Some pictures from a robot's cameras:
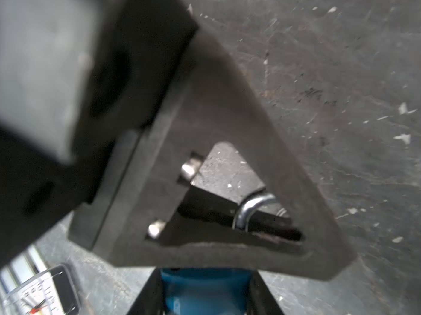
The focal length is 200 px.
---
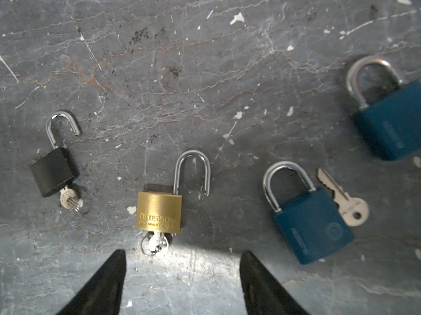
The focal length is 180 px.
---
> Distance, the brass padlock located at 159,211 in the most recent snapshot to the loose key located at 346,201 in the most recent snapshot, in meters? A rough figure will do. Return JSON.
{"estimate_m": 0.13}
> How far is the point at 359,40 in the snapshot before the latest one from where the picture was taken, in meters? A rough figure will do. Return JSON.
{"estimate_m": 0.20}
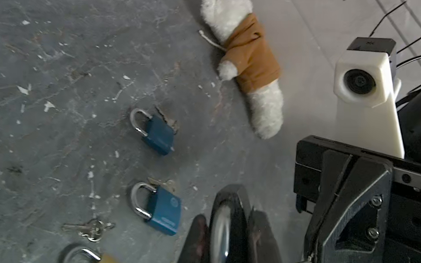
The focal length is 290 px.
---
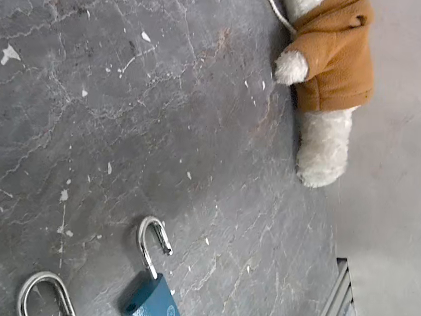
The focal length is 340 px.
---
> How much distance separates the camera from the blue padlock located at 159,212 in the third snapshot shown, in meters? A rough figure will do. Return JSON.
{"estimate_m": 0.33}
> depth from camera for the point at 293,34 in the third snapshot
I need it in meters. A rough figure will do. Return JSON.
{"estimate_m": 0.69}
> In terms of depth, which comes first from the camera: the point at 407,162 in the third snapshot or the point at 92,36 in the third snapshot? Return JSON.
{"estimate": "point at 407,162 in the third snapshot"}
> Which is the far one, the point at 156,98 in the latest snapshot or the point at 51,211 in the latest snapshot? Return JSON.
{"estimate": "point at 156,98 in the latest snapshot"}
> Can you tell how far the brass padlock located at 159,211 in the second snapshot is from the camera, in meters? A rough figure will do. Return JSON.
{"estimate_m": 0.13}
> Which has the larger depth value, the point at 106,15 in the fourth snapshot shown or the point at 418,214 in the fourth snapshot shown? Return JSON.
{"estimate": "point at 418,214 in the fourth snapshot shown"}
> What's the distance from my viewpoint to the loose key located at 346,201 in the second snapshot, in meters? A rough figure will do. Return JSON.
{"estimate_m": 0.14}
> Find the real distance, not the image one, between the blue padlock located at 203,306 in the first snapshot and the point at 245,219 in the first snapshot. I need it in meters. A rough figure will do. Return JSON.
{"estimate_m": 0.04}
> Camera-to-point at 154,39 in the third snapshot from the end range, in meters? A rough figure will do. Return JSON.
{"estimate_m": 0.15}
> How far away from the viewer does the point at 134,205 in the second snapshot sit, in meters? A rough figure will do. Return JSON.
{"estimate_m": 0.14}
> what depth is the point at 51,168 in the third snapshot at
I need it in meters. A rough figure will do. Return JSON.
{"estimate_m": 0.27}
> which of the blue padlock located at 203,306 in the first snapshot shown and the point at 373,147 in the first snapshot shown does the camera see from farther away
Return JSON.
{"estimate": "point at 373,147 in the first snapshot shown"}
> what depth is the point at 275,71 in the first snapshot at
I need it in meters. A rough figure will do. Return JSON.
{"estimate_m": 0.21}
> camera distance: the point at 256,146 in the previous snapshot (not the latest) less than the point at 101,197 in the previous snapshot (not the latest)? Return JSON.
{"estimate": false}
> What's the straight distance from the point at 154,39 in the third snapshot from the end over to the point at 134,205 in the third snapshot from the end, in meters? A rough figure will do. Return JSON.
{"estimate_m": 0.13}
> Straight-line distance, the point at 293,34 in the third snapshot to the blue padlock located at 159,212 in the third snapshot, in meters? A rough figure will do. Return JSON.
{"estimate_m": 0.54}
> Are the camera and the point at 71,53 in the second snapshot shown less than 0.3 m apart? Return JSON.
{"estimate": true}
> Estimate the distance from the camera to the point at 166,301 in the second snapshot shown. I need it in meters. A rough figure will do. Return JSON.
{"estimate_m": 0.14}
